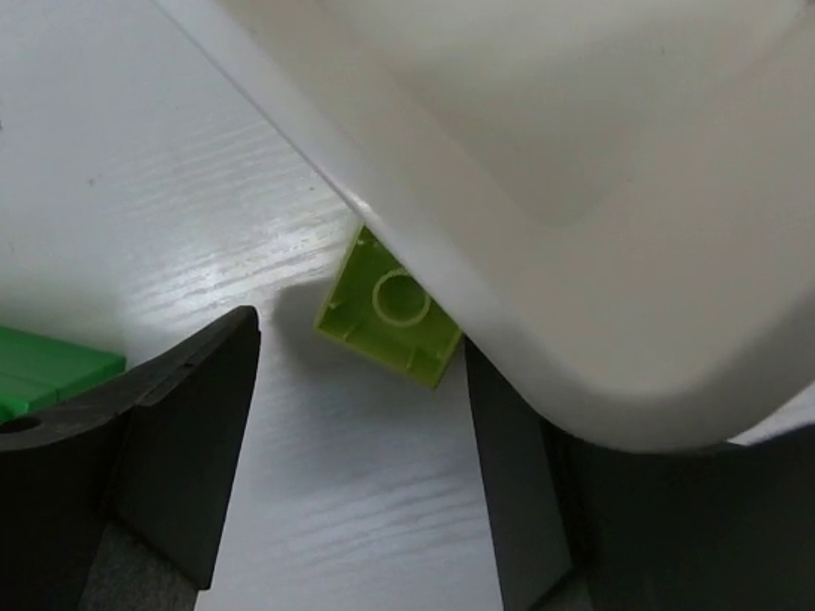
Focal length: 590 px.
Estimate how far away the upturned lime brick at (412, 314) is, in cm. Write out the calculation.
Real span ≈ 3.4 cm
Endpoints: (336, 276), (460, 338)
Apparent span = √((460 - 336)² + (338 - 276)²) = 139 px
Distance = focal length × real span / apparent span = 590 × 3.4 / 139 = 14.4 cm
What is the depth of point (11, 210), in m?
0.169
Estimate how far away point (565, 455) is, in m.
0.070
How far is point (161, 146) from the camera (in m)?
0.159
